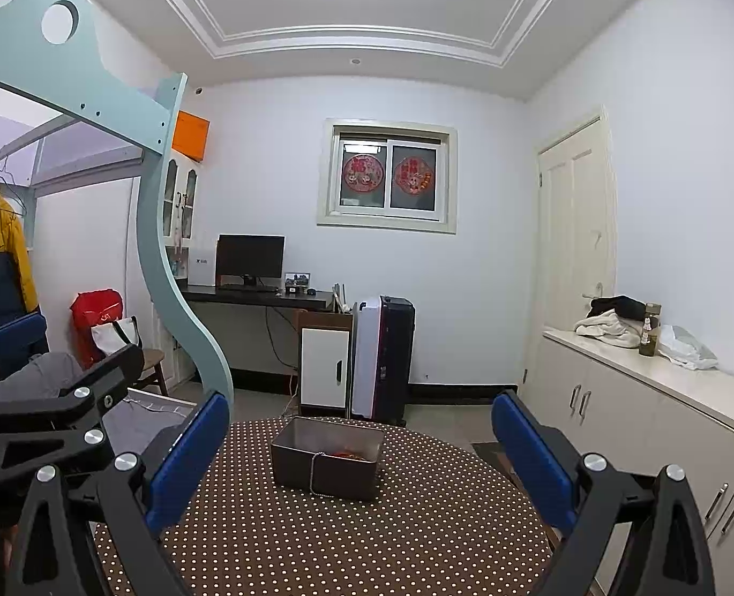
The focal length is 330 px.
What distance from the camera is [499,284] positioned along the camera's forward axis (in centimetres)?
232.8

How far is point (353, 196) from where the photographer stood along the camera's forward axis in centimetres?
239.4

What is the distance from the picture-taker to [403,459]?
480 mm

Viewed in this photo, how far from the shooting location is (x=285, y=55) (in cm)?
188.7

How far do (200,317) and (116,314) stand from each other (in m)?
0.87

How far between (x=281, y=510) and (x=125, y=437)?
0.64m

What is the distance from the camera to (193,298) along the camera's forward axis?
190.6 cm

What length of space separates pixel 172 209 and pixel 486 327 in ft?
7.95

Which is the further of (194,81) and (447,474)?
(194,81)

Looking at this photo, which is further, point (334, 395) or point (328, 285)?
point (328, 285)

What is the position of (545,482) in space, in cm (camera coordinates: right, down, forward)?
(5.0, 5.1, 7.2)

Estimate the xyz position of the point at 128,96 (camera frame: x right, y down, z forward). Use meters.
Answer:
(-0.642, -0.552, 0.596)

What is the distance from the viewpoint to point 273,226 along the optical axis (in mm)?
2300

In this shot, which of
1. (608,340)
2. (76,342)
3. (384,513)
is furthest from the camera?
(76,342)

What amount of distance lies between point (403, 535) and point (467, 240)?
87.75 inches

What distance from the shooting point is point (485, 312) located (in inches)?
92.54

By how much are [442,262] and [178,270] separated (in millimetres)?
1916

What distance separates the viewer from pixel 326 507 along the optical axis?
0.35m

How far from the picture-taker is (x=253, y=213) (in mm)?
2286

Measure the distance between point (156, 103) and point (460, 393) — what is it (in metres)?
2.53

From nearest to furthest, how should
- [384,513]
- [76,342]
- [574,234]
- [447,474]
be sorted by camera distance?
[384,513] < [447,474] < [76,342] < [574,234]

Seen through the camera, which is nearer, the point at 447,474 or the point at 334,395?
the point at 447,474

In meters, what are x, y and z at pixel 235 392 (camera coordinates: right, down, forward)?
(-0.969, 0.700, 2.247)
